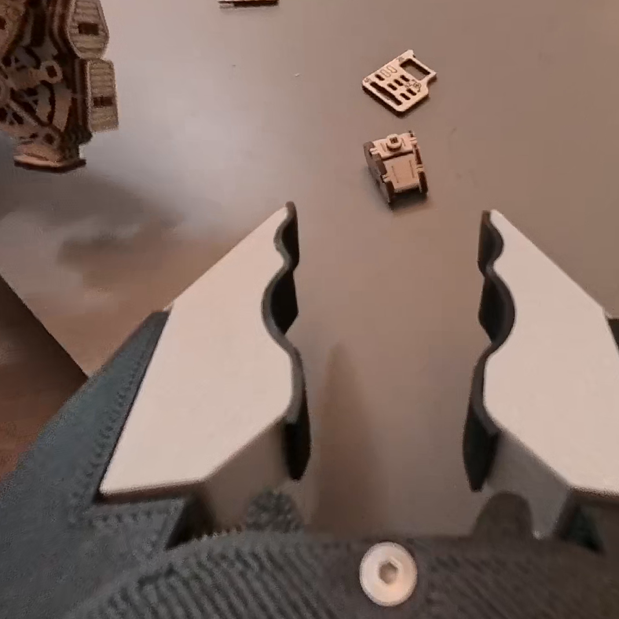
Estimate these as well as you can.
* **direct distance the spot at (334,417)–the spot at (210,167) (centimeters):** 12.3
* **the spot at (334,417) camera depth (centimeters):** 16.8
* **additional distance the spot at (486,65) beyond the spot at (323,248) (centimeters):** 2.9
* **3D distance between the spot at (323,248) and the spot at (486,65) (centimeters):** 14.0
